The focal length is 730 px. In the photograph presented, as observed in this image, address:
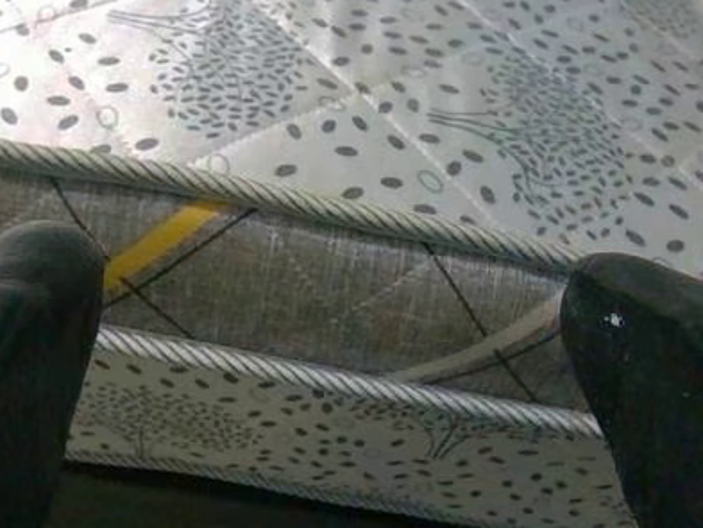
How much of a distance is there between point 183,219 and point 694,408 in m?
0.202

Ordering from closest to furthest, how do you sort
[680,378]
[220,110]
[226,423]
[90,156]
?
1. [680,378]
2. [90,156]
3. [220,110]
4. [226,423]

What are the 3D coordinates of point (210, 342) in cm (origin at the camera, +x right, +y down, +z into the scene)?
(-5.4, 3.0, 27.9)

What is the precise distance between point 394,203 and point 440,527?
0.749 ft

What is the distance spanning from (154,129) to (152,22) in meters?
0.065

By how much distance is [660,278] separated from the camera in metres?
0.090

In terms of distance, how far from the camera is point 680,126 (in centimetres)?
33.7

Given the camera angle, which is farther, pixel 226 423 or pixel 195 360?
pixel 226 423

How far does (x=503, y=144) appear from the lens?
0.298 meters

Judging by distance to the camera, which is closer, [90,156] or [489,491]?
[90,156]

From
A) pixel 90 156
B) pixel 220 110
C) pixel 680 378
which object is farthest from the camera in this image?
pixel 220 110

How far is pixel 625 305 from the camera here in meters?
0.089

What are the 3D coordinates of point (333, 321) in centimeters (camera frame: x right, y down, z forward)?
(-0.7, 2.1, 27.0)

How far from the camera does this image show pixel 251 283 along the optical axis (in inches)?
10.28

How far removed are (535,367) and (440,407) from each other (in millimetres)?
39

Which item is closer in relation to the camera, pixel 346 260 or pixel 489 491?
pixel 346 260

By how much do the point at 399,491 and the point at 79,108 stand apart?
0.244m

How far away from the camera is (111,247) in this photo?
25.3 cm

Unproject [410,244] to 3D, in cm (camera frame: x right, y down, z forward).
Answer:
(2.1, -0.7, 26.3)

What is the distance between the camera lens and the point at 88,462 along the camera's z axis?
38.3 cm

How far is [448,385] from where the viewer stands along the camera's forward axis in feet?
0.952

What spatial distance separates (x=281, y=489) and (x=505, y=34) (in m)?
0.259

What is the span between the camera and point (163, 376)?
30.2 cm
